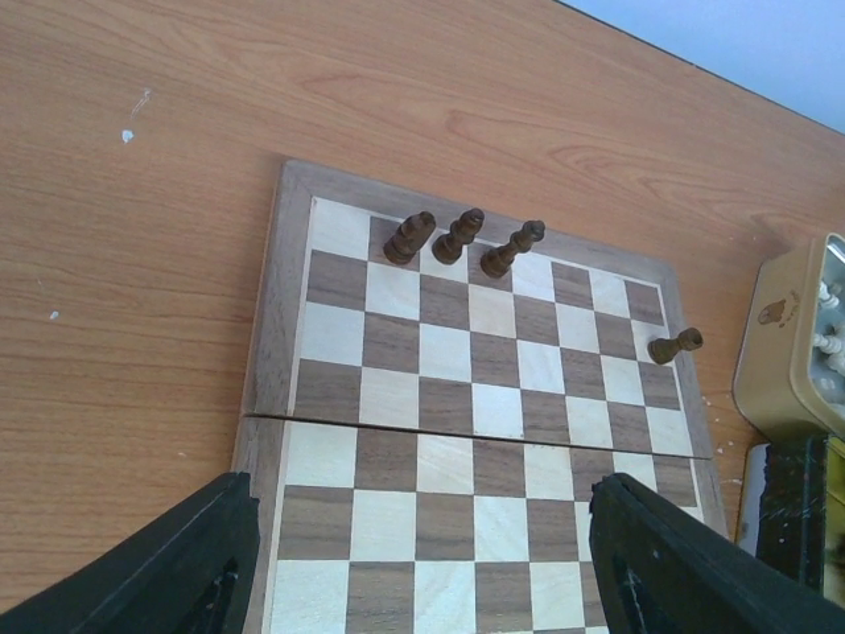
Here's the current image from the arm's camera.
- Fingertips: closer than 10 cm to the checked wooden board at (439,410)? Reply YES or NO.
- NO
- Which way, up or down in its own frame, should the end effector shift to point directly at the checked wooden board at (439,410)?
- down
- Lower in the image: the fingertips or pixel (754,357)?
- the fingertips
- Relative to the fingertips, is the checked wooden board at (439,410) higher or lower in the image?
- higher
